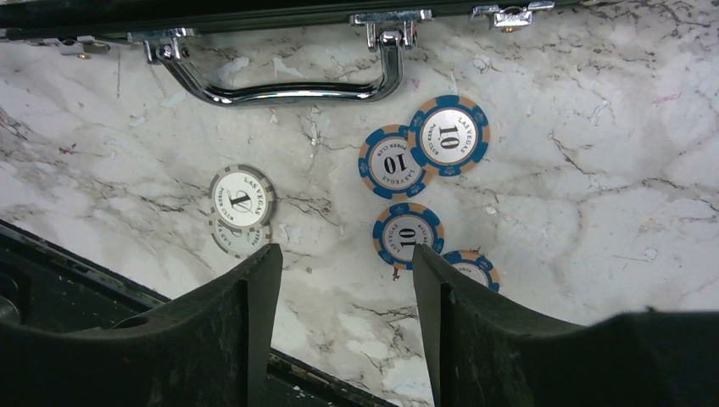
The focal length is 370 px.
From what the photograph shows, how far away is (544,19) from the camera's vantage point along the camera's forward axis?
162 mm

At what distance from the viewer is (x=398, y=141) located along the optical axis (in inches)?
7.45

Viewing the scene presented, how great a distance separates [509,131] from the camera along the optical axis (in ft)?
0.591

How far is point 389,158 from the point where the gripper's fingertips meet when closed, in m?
0.065

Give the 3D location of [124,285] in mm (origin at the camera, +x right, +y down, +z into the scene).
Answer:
(-171, 57, 263)

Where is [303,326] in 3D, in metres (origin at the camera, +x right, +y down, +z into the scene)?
(-0.038, 0.080, 0.242)

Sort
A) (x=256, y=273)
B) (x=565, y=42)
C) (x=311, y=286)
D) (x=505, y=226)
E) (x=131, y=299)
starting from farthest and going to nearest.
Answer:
(x=131, y=299) → (x=311, y=286) → (x=505, y=226) → (x=565, y=42) → (x=256, y=273)

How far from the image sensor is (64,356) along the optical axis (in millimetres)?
44

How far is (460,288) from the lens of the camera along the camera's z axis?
0.313ft

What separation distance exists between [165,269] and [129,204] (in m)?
0.049

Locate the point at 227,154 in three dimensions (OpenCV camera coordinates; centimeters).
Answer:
(-7.7, -2.9, 21.2)

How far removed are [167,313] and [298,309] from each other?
6.41 inches

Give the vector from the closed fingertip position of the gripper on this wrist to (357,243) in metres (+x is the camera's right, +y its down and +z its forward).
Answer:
(0.003, 0.003, 0.066)

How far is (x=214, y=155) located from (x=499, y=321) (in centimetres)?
18.9

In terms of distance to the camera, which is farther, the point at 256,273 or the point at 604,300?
the point at 604,300

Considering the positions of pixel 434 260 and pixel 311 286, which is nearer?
pixel 434 260

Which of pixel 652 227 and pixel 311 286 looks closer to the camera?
pixel 652 227

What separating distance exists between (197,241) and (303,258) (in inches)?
2.84

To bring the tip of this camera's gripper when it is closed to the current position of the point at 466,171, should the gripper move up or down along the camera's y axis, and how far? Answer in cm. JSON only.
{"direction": "up", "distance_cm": 3.6}

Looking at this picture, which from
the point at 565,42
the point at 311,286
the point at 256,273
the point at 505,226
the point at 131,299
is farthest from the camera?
the point at 131,299

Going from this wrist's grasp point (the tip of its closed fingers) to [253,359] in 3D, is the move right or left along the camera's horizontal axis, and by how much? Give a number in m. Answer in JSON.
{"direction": "left", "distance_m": 0.027}

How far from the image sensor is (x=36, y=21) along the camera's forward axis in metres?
0.165

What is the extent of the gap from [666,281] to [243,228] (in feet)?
0.762

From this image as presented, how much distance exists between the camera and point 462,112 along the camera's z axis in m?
0.178

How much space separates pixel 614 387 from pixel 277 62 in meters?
0.192

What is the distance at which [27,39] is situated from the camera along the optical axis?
0.572 feet

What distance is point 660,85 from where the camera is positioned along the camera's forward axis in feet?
0.532
